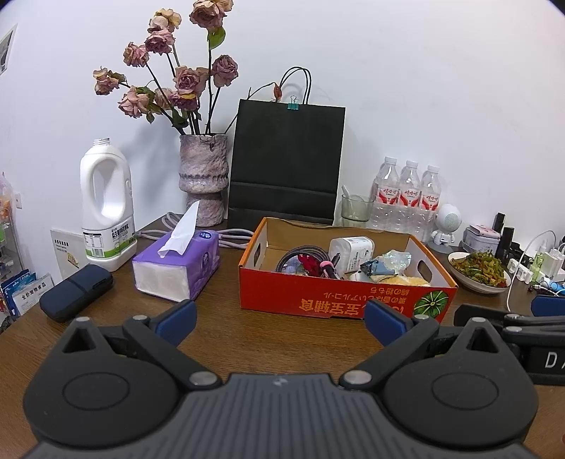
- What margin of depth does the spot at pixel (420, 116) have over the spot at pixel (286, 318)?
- 23.5 centimetres.
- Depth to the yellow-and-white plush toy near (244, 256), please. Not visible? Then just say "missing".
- missing
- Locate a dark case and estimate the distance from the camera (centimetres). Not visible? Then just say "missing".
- (75, 291), 30.9 centimetres
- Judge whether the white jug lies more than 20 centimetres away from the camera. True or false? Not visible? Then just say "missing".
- True.
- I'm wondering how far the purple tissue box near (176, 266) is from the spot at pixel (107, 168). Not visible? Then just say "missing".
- 23.9 centimetres.
